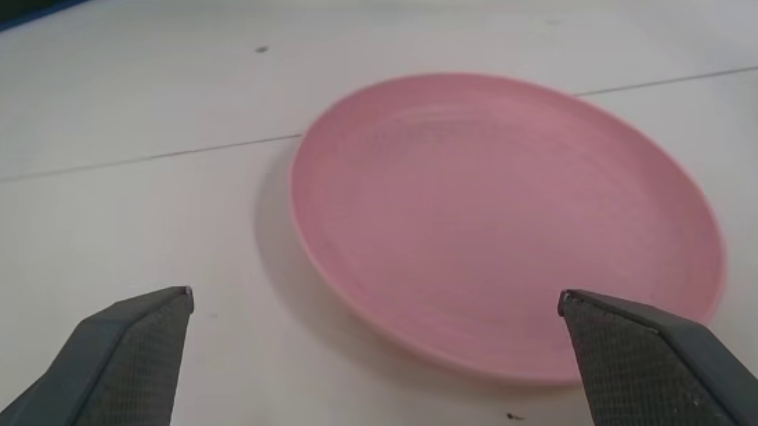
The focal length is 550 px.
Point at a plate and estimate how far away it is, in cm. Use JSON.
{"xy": [508, 219], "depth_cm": 27.7}
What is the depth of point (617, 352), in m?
0.085
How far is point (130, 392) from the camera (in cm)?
7.4
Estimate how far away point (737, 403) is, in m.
0.063
